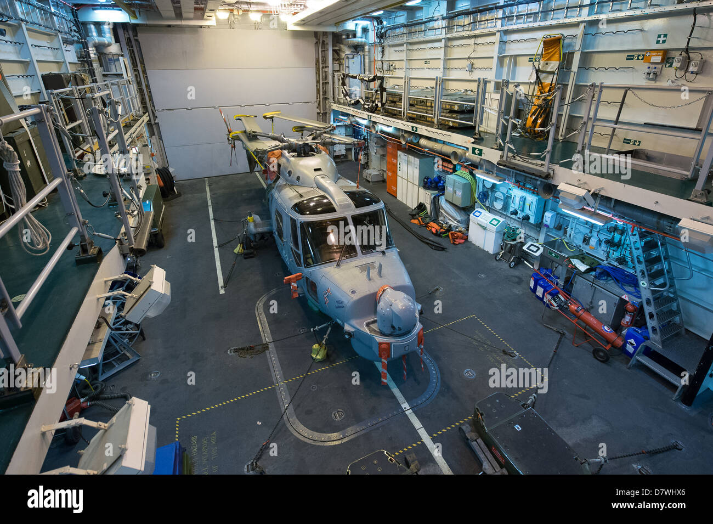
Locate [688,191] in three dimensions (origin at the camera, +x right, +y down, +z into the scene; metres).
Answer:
(5.69, -1.21, 6.08)

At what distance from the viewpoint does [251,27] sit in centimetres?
1762

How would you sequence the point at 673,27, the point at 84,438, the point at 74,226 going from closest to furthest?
the point at 74,226
the point at 84,438
the point at 673,27

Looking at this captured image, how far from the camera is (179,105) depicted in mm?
17719

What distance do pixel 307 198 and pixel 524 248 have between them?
6241 mm

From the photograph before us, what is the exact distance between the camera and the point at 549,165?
780 cm

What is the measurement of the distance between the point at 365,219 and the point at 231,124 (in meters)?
14.4

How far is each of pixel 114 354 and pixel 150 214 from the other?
3.61m

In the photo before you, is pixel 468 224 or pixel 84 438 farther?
pixel 468 224

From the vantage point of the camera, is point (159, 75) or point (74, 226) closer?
point (74, 226)

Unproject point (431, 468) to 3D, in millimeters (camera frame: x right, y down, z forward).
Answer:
(1130, 3099, 5320)

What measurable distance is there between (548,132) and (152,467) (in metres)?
11.3

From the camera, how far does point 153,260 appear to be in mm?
11109

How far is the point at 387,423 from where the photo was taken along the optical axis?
6.02 meters

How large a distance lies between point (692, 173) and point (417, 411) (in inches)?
241

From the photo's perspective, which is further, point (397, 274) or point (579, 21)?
point (579, 21)

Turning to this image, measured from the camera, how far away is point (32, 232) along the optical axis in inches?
122

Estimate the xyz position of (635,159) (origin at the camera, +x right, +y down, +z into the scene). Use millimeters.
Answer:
(5565, -2043, 7070)

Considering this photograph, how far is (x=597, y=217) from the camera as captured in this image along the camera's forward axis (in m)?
7.34

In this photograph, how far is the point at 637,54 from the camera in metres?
8.09

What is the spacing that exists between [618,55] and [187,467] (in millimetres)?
12139

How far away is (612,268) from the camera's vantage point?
7875 mm

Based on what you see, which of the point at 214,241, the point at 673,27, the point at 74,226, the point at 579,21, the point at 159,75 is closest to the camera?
the point at 74,226
